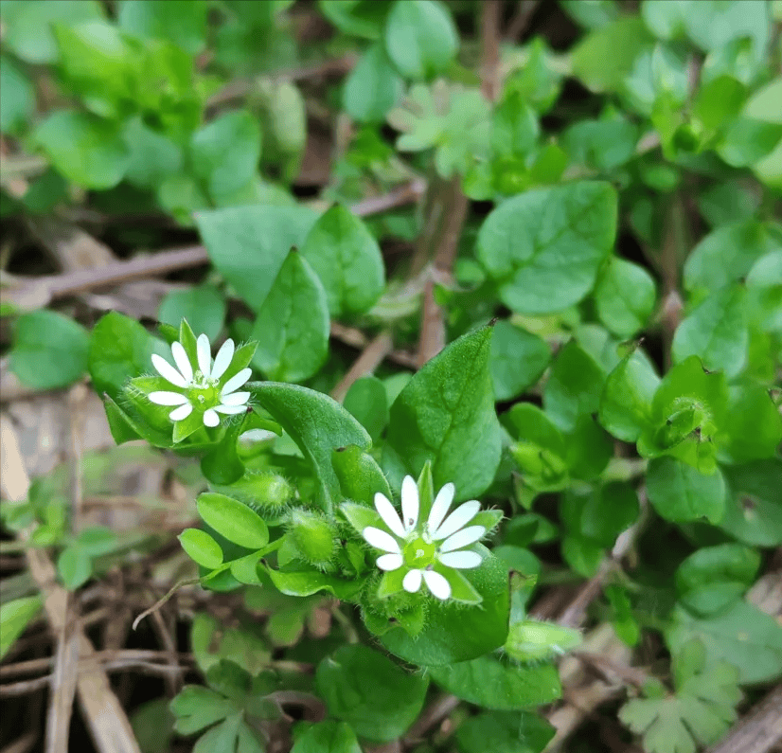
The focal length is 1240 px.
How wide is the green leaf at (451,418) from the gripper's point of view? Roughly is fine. Approximately 10 mm.
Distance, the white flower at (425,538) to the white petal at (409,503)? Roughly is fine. Approximately 3 mm.
